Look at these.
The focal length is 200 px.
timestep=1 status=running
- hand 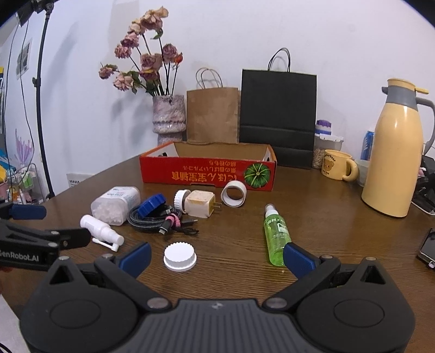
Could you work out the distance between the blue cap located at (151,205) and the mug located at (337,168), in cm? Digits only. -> 53.0
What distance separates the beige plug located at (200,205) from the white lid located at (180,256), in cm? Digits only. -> 12.1
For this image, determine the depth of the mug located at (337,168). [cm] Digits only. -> 53.6
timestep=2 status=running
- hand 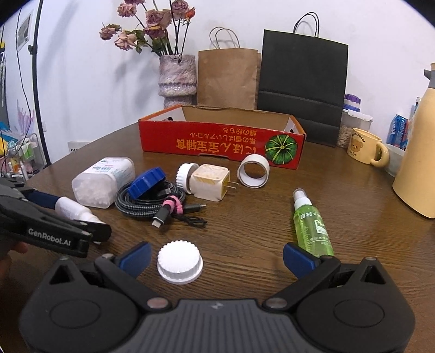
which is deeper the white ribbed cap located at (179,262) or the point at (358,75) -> point at (358,75)
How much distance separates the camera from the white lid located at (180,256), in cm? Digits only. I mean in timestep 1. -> 23.1
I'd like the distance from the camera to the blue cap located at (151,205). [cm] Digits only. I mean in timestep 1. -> 30.6
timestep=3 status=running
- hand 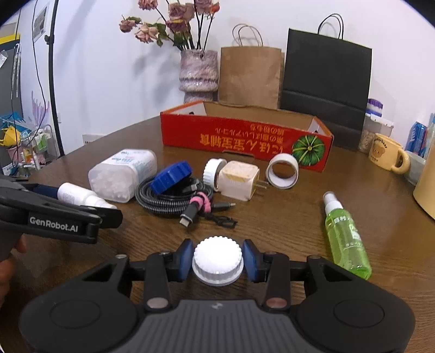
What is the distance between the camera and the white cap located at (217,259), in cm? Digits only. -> 12.5
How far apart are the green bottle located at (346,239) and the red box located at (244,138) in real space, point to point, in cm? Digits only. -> 24.9
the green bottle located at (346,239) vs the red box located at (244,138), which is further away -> red box
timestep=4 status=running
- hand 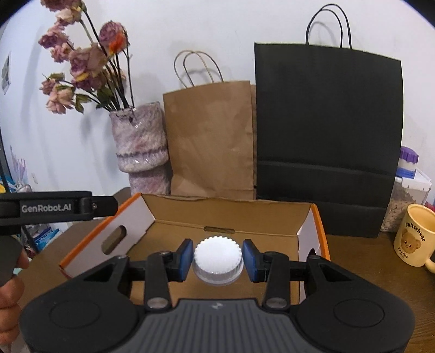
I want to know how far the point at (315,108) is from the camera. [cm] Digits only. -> 26.2
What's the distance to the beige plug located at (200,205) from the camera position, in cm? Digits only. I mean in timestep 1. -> 33.6
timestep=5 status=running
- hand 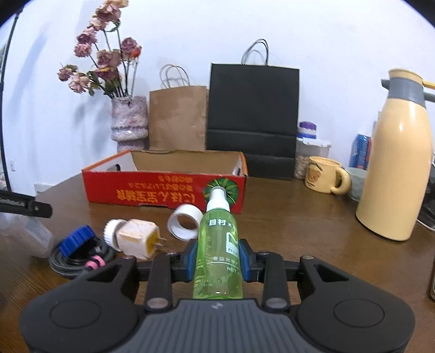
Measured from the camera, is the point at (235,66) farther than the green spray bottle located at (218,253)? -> Yes.
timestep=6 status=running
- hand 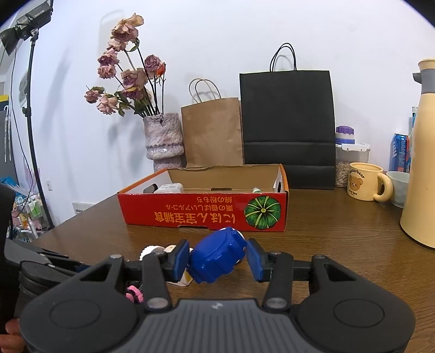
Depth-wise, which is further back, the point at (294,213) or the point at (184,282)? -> point at (294,213)
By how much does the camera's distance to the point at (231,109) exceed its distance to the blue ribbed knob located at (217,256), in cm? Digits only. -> 45.9
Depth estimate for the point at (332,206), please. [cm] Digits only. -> 39.6
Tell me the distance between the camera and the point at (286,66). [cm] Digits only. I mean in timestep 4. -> 24.9
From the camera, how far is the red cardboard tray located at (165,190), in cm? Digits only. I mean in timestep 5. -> 34.5
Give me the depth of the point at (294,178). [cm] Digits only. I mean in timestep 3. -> 26.9
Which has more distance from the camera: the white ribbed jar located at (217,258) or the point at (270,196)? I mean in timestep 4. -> point at (270,196)
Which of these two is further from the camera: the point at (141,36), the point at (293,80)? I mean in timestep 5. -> point at (141,36)
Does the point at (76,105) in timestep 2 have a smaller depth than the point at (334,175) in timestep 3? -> No.
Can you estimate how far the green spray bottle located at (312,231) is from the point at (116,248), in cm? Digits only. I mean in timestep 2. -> 19.9
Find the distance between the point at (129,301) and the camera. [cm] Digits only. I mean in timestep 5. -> 5.3
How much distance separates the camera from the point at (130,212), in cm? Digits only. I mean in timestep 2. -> 21.3
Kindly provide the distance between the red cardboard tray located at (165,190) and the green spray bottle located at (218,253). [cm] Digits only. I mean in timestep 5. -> 24.7
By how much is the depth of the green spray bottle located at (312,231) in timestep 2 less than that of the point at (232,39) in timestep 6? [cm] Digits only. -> 35.1
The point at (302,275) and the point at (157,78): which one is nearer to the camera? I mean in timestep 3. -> point at (302,275)
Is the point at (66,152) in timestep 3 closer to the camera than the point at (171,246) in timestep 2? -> No.
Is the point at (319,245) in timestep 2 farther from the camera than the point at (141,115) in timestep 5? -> No.
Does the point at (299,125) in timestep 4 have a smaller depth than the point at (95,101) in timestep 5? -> Yes.
